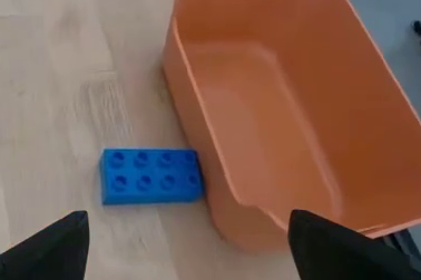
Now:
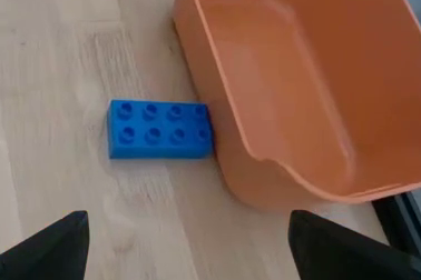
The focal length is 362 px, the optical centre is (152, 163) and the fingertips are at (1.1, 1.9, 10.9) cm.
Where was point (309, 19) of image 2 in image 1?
[291, 64]
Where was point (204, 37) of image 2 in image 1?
[190, 85]
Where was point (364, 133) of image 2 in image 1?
[349, 175]
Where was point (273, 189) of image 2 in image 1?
[260, 233]
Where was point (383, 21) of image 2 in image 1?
[359, 68]
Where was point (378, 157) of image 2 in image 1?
[363, 198]
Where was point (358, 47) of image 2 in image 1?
[337, 91]
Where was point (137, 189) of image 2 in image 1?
[130, 235]
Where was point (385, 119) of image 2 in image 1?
[367, 160]
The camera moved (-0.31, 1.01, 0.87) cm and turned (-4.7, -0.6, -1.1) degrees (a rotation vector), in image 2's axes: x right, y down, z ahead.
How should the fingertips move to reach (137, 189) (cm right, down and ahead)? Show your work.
Same point in image 1: (130, 235)
Lens distortion: small
Without the rotation = (130, 235) rotated by (4.7, 0.6, 1.1) degrees = (133, 204)
Shift in y = 204 - 189 = 15 px
Pixels from centre = 204 - 163 = 41 px
Depth = (focal length * move down - pixels from centre * move ahead) / shift = (362 * 1.01 - 41 * 0.87) / 15 = (365.62 - 35.67) / 15 = 329.95 / 15 = 22.0 cm
Right of the camera = (x - centre x) * depth / focal length = (137 - 152) * 22.0 / 362 = -0.9 cm
Down from the camera = (y - centre y) * depth / focal length = (189 - 163) * 22.0 / 362 = 1.6 cm
Offset = (right, down, depth) - fingertips = (-0.9, 1.6, 22.0) - (1.1, 1.9, 10.9) = (-2.0, -0.3, 11.1) cm
Between the fingers? no
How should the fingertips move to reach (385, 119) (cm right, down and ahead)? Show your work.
Same point in image 1: (367, 160)
Lens distortion: small, but the shift is too small to rely on once the turn is undone
Depth by eye: about 25.5 cm
Right of the camera: about 16.6 cm
Down from the camera: about -3.2 cm
Offset = (right, down, depth) - fingertips = (16.6, -3.2, 25.5) - (1.1, 1.9, 10.9) = (15.5, -5.1, 14.6) cm
Between the fingers? no
